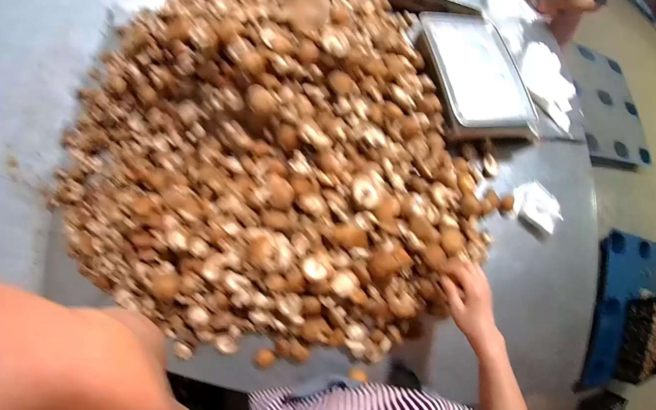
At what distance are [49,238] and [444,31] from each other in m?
1.358

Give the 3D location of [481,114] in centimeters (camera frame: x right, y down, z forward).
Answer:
(36.1, -20.5, 61.3)

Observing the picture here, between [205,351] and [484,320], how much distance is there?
600 millimetres

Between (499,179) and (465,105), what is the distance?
0.211 metres

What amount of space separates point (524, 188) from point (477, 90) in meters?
0.263

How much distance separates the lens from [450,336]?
23.78 inches

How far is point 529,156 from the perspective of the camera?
686 mm

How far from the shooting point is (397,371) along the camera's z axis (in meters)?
0.585

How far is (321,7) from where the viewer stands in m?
0.627

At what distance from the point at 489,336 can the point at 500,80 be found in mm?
585

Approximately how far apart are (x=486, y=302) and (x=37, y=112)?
51.28 inches

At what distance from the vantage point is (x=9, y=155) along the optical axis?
20.53 inches

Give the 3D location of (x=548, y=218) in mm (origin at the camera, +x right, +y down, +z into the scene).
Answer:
(561, 29, 612)

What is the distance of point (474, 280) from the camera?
0.433m

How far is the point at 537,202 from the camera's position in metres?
0.622

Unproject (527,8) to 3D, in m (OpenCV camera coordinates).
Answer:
(0.765, -0.702, 0.744)

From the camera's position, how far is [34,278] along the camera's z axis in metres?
0.635

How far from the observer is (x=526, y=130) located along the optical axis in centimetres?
66.1
